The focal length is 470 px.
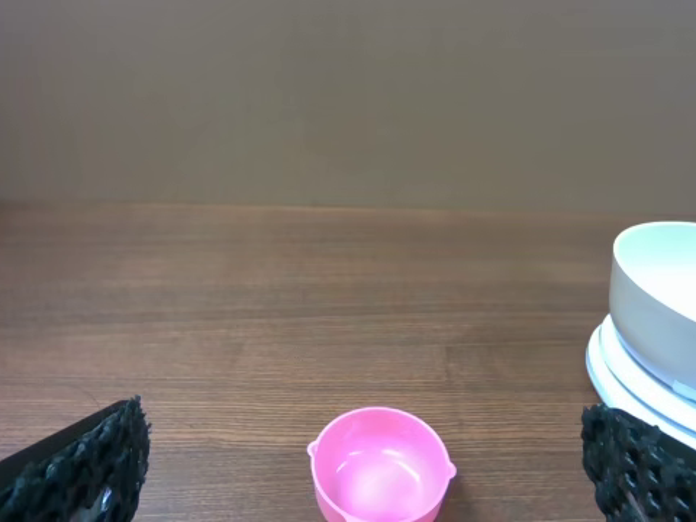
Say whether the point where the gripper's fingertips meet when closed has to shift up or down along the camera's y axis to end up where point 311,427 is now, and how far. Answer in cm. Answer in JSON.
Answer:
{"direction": "down", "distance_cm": 7.5}

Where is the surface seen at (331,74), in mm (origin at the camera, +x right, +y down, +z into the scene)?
(-18, -215, 546)

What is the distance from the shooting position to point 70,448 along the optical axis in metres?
0.075

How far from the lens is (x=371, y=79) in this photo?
54.8 centimetres

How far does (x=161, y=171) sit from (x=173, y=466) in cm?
42.2

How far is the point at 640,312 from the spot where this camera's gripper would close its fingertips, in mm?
251

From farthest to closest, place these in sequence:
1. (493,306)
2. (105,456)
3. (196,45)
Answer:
(196,45) > (493,306) > (105,456)

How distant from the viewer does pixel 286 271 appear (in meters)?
0.484

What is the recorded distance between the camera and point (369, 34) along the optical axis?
20.61 inches

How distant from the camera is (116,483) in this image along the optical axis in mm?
87

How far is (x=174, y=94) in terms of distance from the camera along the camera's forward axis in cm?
56.2

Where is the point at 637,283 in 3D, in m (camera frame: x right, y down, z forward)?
(0.175, 0.014, 0.273)

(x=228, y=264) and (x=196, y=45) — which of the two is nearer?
(x=228, y=264)

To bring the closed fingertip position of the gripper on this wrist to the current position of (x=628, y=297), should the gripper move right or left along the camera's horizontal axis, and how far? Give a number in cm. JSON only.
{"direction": "right", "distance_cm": 17.2}

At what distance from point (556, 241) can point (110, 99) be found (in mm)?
552

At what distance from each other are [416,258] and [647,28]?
373mm

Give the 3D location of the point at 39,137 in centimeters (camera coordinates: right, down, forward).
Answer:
(-37.3, -15.0, 59.0)

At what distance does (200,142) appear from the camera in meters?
0.590

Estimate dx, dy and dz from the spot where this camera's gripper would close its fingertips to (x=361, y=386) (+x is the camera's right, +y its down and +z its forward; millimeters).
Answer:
(6, 58, 249)

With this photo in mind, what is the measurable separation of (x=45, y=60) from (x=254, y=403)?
0.477 m

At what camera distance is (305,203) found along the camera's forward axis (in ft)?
2.065

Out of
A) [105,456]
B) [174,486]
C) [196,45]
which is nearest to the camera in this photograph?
[105,456]

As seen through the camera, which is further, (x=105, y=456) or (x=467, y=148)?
(x=467, y=148)

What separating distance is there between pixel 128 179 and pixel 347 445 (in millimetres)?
486

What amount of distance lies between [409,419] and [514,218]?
1.328 ft

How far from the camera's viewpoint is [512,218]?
606 millimetres

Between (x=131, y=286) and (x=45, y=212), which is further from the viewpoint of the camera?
(x=45, y=212)
